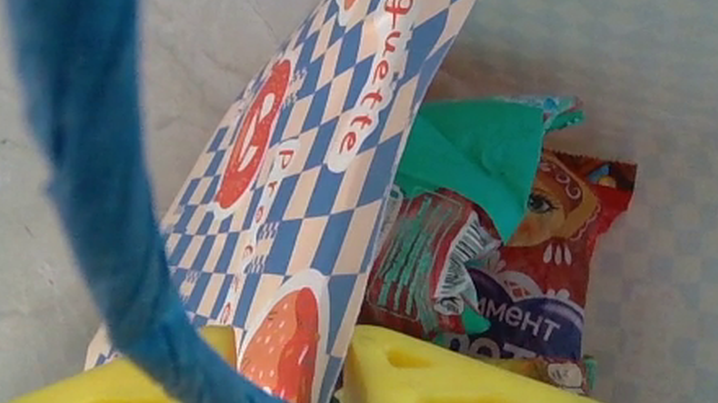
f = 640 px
Which image direction, right or left, takes a centred tool toward the red-orange packet at (565, 214)? right
Does a band rising from the image's bottom edge touch the teal packet at (475, 152) before it touches the red-orange packet at (565, 214)? no
If a wipe transition reveals the image starting from the left edge, is the gripper revealed after or before the teal packet at (475, 152)? before
To get the red-orange packet at (565, 214) out of the picture by the longest sideways route, do I slide it left or right? left
After a quarter turn clockwise of the image, which of the teal packet at (475, 152) or the red-orange packet at (565, 214) lies closer to the left edge? the red-orange packet
